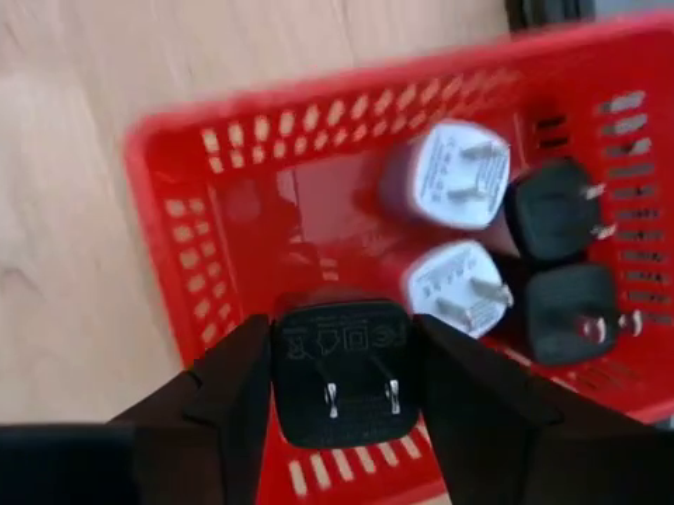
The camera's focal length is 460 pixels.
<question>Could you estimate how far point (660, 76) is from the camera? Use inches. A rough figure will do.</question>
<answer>5 inches</answer>
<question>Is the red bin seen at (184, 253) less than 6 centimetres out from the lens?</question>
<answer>no</answer>
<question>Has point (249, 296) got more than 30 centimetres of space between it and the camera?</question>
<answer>no</answer>
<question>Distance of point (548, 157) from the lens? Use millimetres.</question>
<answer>175 millimetres</answer>
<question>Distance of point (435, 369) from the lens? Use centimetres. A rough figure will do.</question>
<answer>9 centimetres</answer>
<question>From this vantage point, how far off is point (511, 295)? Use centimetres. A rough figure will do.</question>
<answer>15 centimetres</answer>
